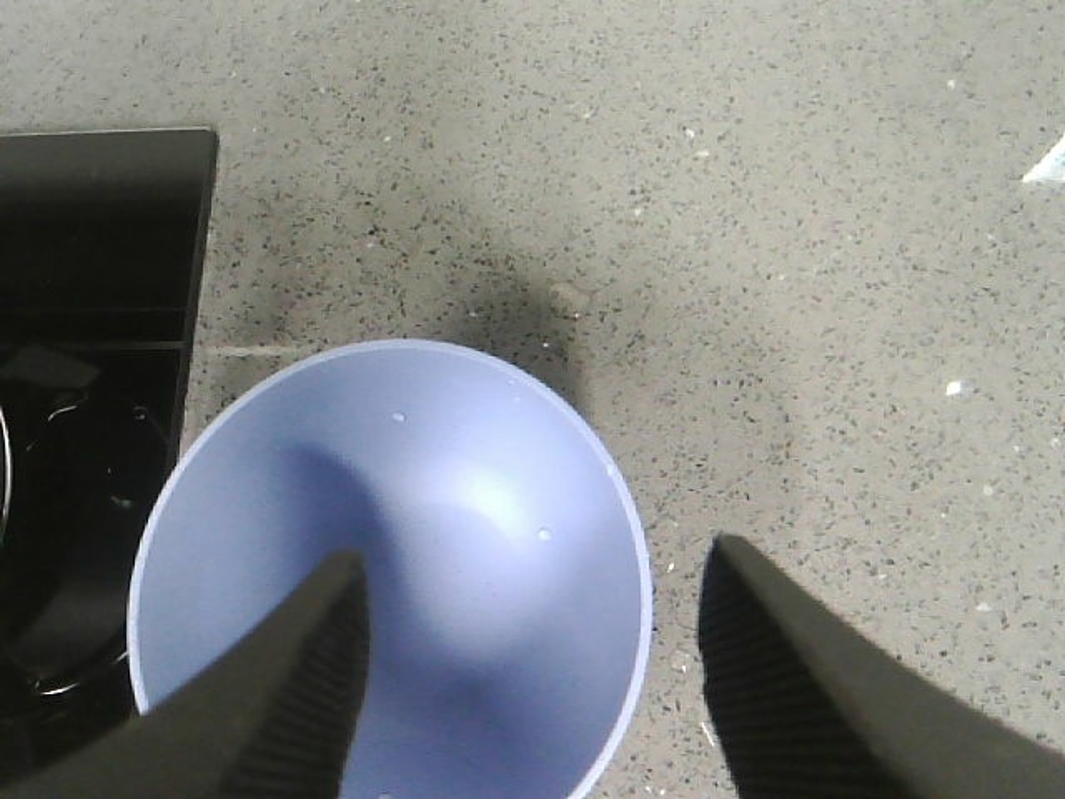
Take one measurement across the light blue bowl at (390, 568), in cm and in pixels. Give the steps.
True size ≈ 14.7 cm
Opposite edges: (133, 569), (649, 569)
Size in the image = 649 - 133 = 516 px
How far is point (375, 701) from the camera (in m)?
0.26
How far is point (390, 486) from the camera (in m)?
0.30
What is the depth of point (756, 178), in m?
0.33
